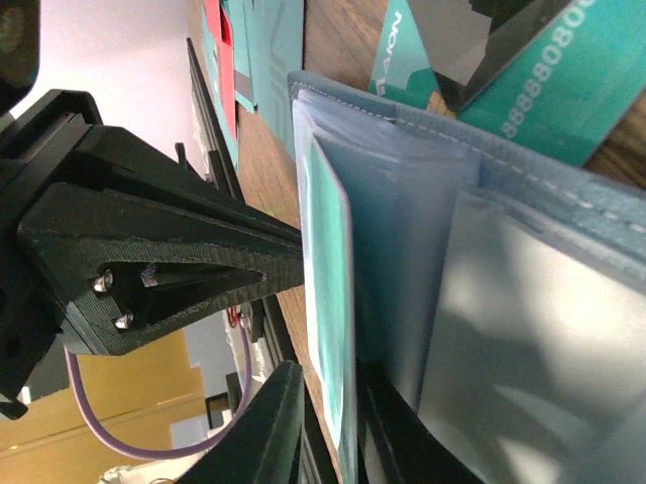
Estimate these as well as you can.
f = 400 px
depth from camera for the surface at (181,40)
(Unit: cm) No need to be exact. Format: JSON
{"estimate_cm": 52}
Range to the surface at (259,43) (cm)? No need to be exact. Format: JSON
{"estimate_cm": 17}
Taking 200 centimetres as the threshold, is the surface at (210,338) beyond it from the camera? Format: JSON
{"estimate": true}
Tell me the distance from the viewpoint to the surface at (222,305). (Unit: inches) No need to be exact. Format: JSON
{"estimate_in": 6}
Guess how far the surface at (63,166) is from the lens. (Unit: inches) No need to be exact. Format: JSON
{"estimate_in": 5}
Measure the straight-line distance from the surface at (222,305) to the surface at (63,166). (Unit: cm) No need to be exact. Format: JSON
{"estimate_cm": 7}
